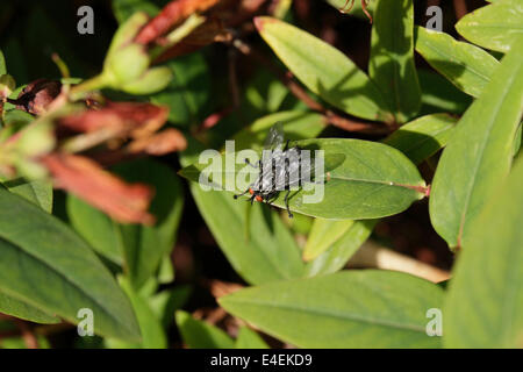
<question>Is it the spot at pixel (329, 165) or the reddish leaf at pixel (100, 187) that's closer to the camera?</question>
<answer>the reddish leaf at pixel (100, 187)</answer>
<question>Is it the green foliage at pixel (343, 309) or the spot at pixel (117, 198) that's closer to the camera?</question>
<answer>the spot at pixel (117, 198)</answer>
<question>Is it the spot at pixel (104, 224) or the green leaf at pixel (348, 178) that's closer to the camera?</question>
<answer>the green leaf at pixel (348, 178)</answer>
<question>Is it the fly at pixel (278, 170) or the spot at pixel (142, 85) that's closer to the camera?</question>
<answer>the spot at pixel (142, 85)</answer>
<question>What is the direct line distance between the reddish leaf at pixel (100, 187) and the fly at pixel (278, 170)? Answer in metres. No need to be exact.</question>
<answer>0.05 metres</answer>
